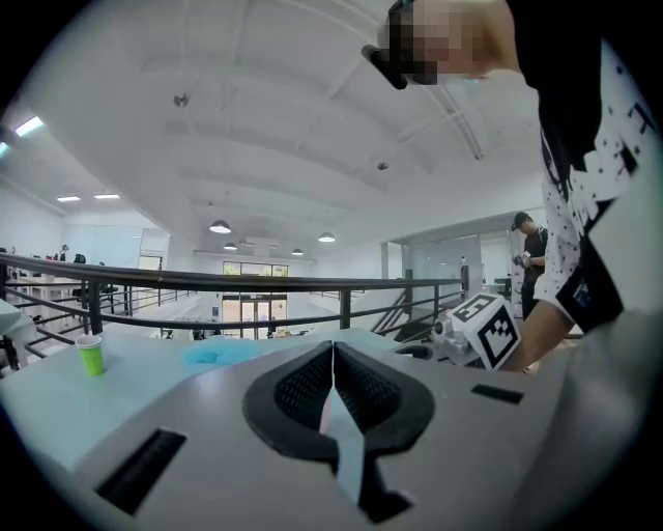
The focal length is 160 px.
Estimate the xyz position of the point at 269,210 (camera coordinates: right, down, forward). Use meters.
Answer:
(-2.195, -1.992, 5.442)

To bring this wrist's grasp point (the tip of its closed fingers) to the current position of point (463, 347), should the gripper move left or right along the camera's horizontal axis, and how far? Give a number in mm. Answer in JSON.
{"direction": "right", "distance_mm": 145}

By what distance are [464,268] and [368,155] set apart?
3.24 m

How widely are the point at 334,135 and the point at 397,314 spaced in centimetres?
422.2

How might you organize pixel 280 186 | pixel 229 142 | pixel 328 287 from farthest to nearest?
pixel 280 186, pixel 229 142, pixel 328 287

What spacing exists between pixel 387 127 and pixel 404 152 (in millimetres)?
638

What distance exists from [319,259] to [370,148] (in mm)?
5729

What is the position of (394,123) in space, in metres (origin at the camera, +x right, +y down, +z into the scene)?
(1.176, -2.531, 2.154)

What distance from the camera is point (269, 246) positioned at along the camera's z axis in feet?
21.69

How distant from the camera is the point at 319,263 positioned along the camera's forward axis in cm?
801.9

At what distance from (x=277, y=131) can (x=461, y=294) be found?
4.83 metres

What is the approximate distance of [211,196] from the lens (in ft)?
13.84

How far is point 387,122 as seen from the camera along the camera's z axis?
2.15m

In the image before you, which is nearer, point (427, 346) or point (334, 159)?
point (427, 346)

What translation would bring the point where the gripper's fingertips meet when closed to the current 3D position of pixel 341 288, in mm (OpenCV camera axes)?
(69, 106, 874)

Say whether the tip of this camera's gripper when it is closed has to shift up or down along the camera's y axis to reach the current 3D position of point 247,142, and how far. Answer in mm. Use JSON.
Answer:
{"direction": "up", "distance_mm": 2570}

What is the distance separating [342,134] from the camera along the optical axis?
2610mm

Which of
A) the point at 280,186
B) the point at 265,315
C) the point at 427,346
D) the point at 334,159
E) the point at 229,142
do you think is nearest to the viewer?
the point at 427,346

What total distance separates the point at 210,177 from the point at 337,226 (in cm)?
493.1

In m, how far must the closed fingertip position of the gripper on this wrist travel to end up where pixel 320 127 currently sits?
3.55

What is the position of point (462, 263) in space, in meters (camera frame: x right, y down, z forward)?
(2.748, 0.005, 2.661)

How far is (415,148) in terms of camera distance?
103.29 inches

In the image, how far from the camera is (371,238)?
5.04 m

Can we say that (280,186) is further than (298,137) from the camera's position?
Yes

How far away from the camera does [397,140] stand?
2485mm

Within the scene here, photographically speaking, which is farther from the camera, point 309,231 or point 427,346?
point 309,231

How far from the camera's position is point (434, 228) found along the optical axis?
326.8cm
